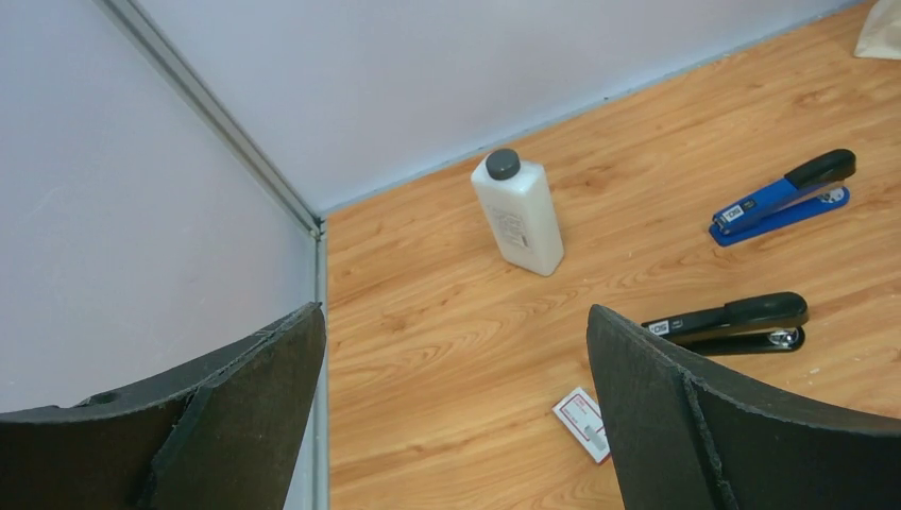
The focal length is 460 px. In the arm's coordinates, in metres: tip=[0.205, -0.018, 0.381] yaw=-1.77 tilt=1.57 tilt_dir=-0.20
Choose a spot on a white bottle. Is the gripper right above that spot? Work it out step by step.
White bottle: at (508, 180)
Spot straight below the gripper: below the picture
Offset right in the picture ≈ -0.015 m
Offset up in the picture ≈ 0.289 m
Picture right, in the arm's axes = (cos(yaw), sin(yaw)) = (cos(-1.77), sin(-1.77)) = (-0.198, -0.980)
Picture up, in the arm's axes = (-sin(yaw), cos(yaw)) = (0.980, -0.198)
Move = offset right × picture right + offset up × picture up = -0.015 × (-0.198, -0.980) + 0.289 × (0.980, -0.198) = (0.286, -0.043) m
New position = tip + move = (0.205, -0.018) + (0.286, -0.043) = (0.491, -0.061) m
Distance to move = √(0.286² + (-0.043)²) = 0.289 m
Lined up (within 0.02 m)? 0.289 ≥ 0.02, so no
